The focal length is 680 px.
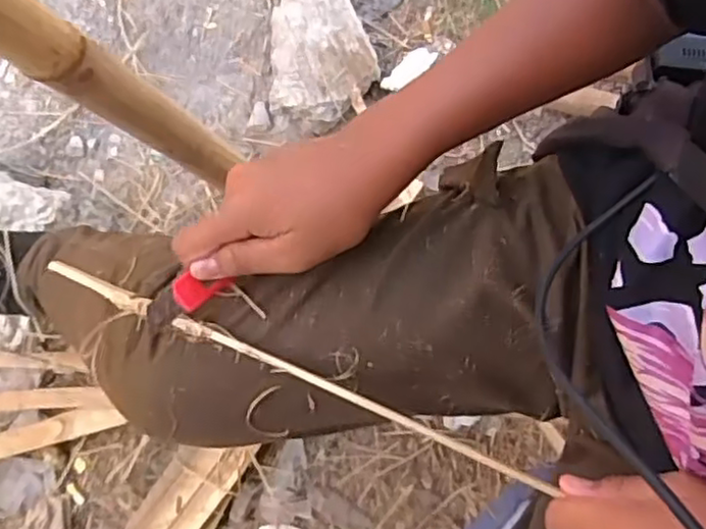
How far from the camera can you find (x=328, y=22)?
2.833ft

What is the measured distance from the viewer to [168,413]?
455mm

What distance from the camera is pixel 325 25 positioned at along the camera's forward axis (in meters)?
0.863

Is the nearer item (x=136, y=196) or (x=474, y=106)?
(x=474, y=106)

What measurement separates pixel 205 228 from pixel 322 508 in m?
0.494

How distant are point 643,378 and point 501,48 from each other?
8.07 inches

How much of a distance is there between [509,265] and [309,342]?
0.134 meters

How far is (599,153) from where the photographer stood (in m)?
0.438

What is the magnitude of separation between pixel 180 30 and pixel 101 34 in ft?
0.360

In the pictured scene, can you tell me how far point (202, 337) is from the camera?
1.468 feet

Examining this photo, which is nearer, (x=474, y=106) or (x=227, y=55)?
(x=474, y=106)

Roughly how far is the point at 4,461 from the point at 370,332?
65.5cm

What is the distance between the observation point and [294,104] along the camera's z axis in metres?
0.837

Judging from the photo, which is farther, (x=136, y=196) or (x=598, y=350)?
(x=136, y=196)

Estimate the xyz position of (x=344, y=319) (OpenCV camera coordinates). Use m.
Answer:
(-0.004, 0.031, 0.448)

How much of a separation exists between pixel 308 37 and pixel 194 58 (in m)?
0.201

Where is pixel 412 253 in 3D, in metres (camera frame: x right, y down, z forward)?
(0.041, -0.010, 0.458)

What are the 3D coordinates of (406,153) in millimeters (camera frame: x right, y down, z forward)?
(34, -71, 420)

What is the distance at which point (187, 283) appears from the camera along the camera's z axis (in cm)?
44.6

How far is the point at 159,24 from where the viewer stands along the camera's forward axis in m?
0.984

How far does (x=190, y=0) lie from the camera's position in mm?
986
